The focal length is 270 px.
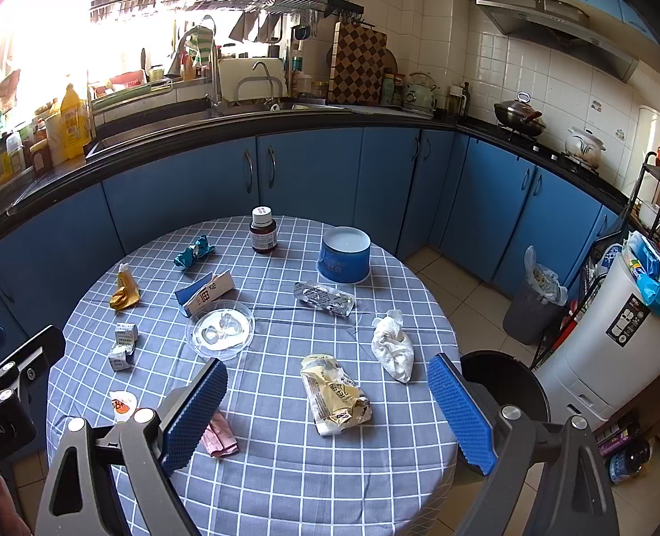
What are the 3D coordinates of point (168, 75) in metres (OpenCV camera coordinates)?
(-0.472, -0.583, 0.553)

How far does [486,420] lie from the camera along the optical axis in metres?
0.065

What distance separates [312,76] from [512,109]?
1.048 metres

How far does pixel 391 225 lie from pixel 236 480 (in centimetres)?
116.9

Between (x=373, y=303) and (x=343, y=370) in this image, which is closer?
(x=343, y=370)

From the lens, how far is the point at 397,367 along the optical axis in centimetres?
28.1

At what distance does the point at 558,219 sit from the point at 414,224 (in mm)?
765

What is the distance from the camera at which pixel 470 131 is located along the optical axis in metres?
1.125

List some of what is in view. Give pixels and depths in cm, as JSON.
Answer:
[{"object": "black round bin", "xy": [505, 389], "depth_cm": 39.4}, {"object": "lined grey bin", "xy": [534, 301], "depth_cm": 94.8}, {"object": "white crumpled tissue", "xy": [391, 345], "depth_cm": 29.0}, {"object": "silver blister pack", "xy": [325, 298], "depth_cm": 33.7}, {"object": "cream food wrapper", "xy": [334, 394], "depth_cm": 23.9}]

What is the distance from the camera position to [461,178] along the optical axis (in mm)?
1281

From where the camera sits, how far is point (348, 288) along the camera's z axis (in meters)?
0.394

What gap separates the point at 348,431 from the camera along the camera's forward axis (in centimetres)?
23.1

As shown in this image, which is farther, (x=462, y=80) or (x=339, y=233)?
(x=462, y=80)

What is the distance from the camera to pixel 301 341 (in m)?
0.316

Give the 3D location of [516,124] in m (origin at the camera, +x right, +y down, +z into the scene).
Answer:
(0.998, -0.787, 1.063)

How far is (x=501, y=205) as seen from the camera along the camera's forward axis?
1.147 metres

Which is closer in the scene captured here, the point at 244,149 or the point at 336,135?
the point at 244,149

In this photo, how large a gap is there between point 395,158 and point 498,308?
0.945 meters
